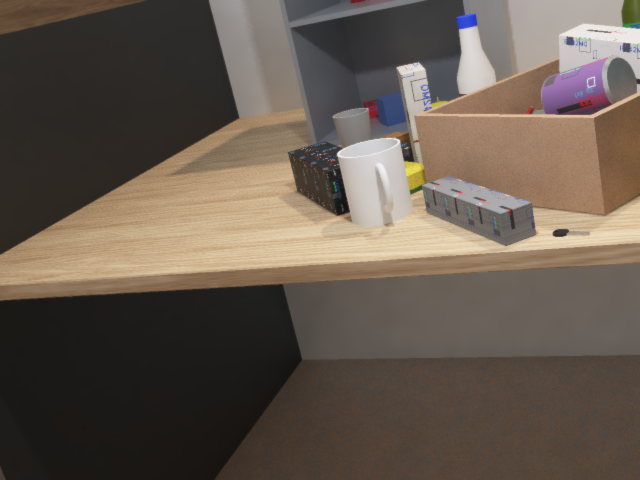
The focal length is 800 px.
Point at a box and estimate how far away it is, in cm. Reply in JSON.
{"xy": [480, 210], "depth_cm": 97.8}
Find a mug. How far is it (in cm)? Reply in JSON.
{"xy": [375, 182], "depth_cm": 110.4}
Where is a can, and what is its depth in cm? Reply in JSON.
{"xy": [588, 87], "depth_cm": 107.6}
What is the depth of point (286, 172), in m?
1.54
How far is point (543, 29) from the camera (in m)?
1.89
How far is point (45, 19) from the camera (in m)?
4.88
